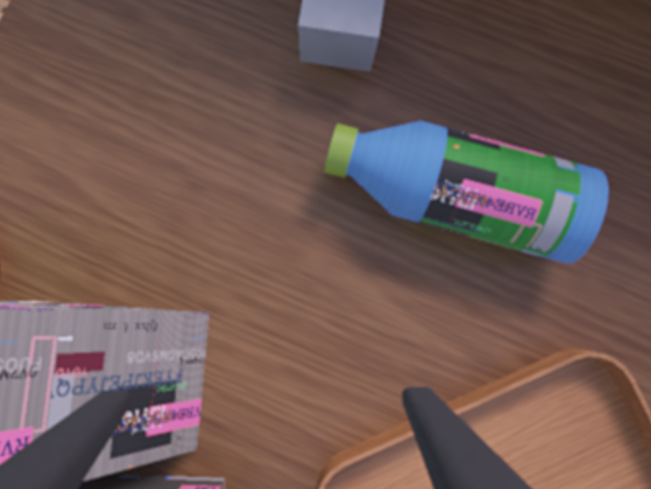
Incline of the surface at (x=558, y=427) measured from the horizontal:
0 degrees
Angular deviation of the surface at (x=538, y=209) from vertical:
69 degrees
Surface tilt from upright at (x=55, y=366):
31 degrees
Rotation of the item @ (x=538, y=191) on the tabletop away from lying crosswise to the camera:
16 degrees
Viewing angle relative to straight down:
6 degrees
